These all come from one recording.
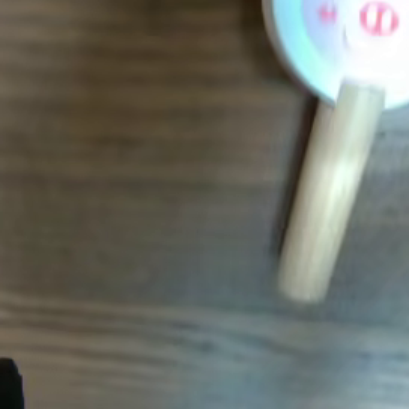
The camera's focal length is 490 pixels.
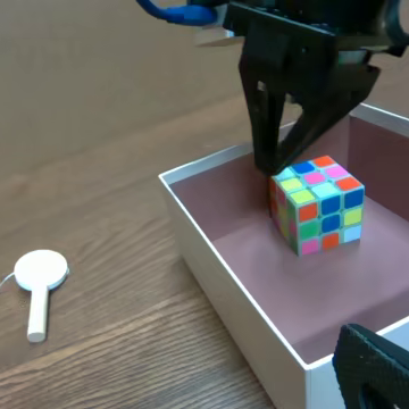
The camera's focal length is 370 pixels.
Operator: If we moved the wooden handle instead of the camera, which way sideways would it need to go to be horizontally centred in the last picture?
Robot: right
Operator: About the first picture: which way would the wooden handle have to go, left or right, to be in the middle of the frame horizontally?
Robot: left
